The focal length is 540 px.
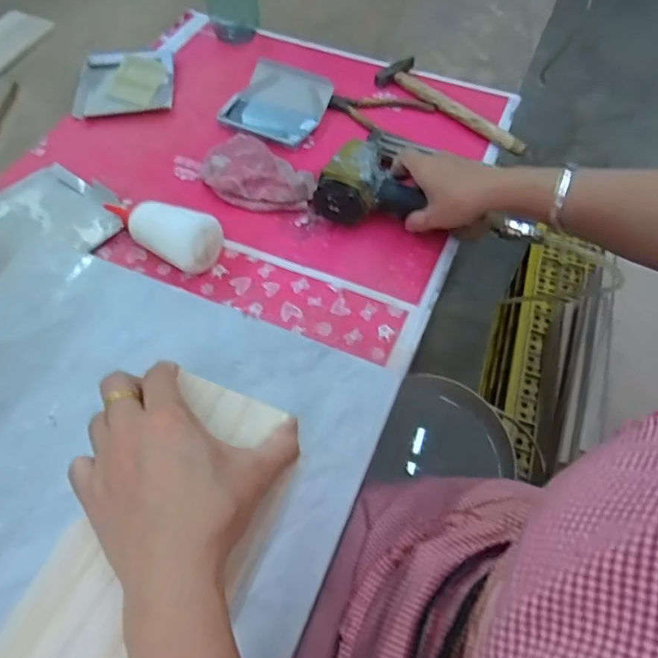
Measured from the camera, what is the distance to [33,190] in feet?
2.210

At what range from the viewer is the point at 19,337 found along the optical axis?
537 mm

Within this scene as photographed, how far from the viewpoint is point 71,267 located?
1.907 ft

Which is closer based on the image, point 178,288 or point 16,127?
point 178,288

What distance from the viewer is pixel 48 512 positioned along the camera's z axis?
45.8 centimetres

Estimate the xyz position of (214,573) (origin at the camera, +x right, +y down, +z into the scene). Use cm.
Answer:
(-5.7, 12.1, 28.0)

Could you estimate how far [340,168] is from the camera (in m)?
0.598

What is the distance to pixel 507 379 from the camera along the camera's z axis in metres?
0.956

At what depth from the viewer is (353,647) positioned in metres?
0.500

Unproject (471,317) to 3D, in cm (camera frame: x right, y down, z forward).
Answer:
(36.3, -3.1, 137.7)

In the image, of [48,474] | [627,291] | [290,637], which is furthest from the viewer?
[627,291]

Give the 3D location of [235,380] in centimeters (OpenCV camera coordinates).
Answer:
(-8.8, 4.8, 52.1)

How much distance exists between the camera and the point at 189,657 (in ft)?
0.818

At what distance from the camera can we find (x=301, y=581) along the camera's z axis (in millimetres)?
438

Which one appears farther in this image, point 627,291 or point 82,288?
point 627,291

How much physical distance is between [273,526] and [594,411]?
0.456 m

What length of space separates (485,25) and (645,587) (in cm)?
91.2

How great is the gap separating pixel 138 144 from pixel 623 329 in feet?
2.256

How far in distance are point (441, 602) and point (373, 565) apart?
11.5 centimetres

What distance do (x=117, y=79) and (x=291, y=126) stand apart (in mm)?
278

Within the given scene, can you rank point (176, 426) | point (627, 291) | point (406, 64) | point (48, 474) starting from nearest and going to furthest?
1. point (176, 426)
2. point (48, 474)
3. point (627, 291)
4. point (406, 64)

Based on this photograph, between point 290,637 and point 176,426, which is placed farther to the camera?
point 290,637

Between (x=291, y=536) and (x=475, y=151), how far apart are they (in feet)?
1.764
